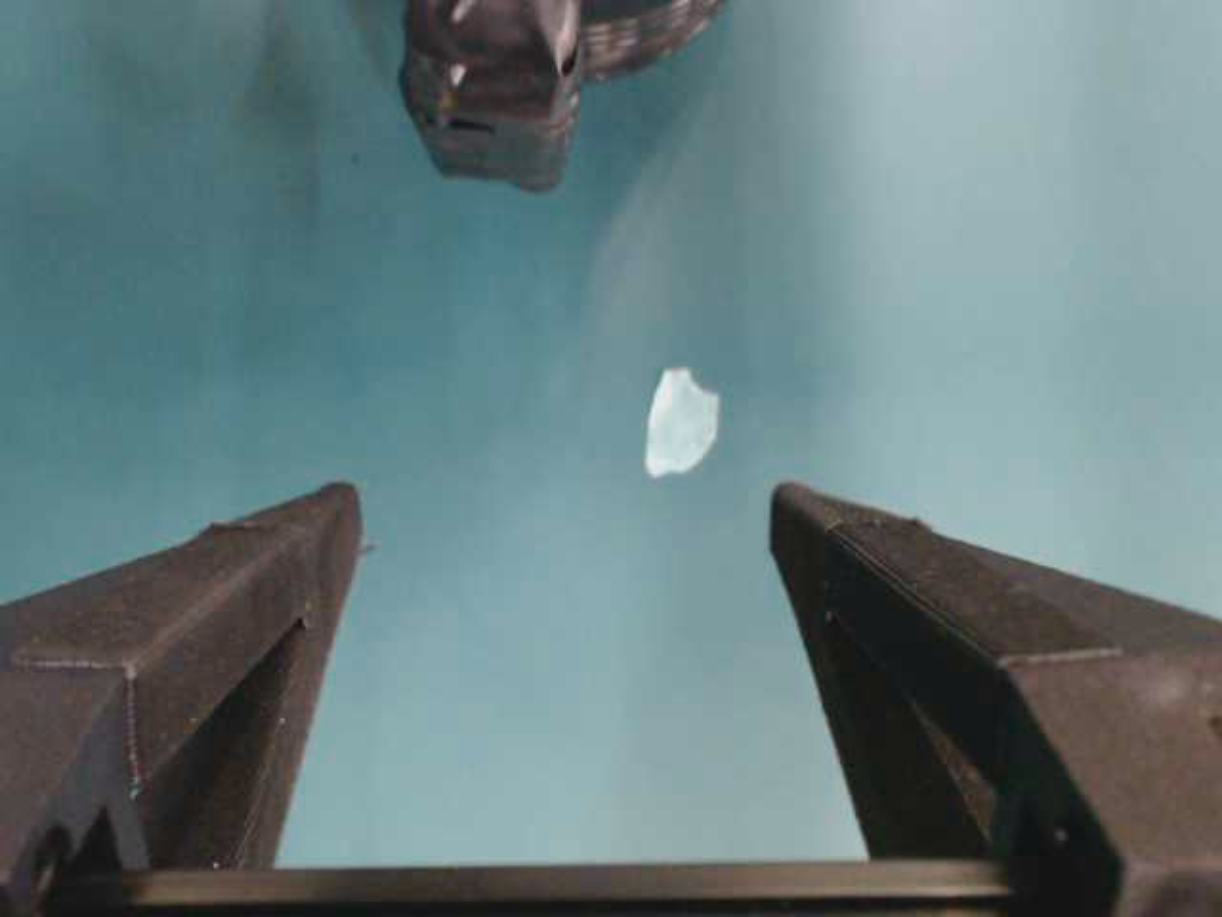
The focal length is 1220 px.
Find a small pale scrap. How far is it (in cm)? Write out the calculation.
Position in the image: (682, 423)
Edges: (677, 475), (689, 369)
Apparent size = √((689 - 677)² + (475 - 369)²) = 107 px
Actual size ≈ 1.8 cm
Distance = focal length × actual size / apparent size = 1220 × 1.8 / 107 = 20.5 cm
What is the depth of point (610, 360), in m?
0.210
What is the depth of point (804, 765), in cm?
20.8
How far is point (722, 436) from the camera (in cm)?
21.0
